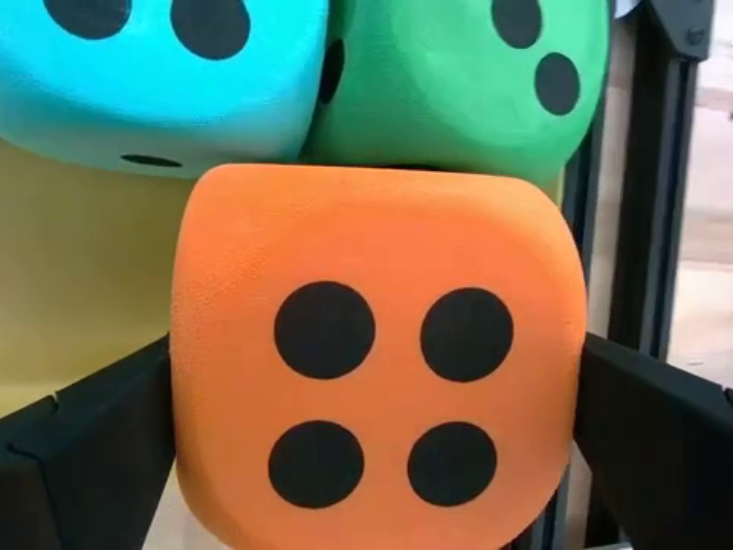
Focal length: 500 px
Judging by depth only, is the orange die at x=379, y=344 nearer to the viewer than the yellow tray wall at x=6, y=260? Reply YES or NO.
YES.
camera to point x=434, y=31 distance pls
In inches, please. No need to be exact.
I'd estimate 5 in.
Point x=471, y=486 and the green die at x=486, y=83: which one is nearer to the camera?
That would be point x=471, y=486.
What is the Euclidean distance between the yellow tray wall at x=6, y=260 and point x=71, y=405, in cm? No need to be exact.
Roughly 13 cm in a straight line.
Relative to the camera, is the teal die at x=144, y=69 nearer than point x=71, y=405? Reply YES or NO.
NO.
